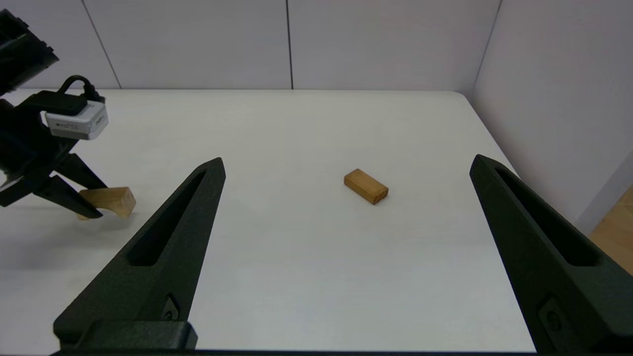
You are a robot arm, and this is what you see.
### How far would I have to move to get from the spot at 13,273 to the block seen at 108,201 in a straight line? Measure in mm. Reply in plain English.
Around 116 millimetres, point to point.

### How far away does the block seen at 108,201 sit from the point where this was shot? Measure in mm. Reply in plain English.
Somewhere near 381 millimetres.

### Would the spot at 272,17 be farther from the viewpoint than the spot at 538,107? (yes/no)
yes

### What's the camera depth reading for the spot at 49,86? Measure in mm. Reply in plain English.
About 713 millimetres.

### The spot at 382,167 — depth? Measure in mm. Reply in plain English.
About 489 millimetres from the camera.

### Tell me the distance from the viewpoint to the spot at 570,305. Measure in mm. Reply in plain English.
Estimated at 73 millimetres.

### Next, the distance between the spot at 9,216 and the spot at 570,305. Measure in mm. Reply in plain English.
I'd say 575 millimetres.

